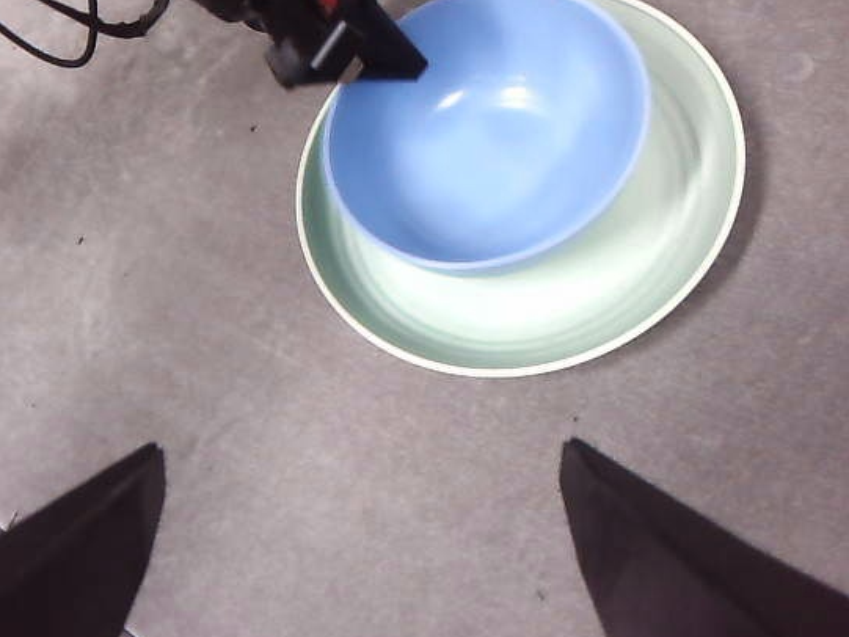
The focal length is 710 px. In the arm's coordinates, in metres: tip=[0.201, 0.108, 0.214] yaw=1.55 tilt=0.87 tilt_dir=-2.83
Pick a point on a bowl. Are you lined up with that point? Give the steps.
Bowl: pixel (491, 140)
Spot straight below the gripper: (530, 556)
Gap right in the image ≈ 0.001 m
Gap up in the image ≈ 0.196 m
Image right, in the arm's axes = (cos(yaw), sin(yaw)) = (cos(1.55), sin(1.55)) = (0.021, 1.000)
Image up, in the arm's axes = (-sin(yaw), cos(yaw)) = (-1.000, 0.021)
Move = gap right × image right + gap up × image up = 0.001 × (0.021, 1.000) + 0.196 × (-1.000, 0.021) = (-0.196, 0.005) m
New position = tip + move = (0.201, 0.108) + (-0.196, 0.005) = (0.005, 0.113) m
Distance to move = √((-0.196)² + 0.005²) = 0.196 m
Lined up (within 0.02 m)? 0.196 ≥ 0.02, so no
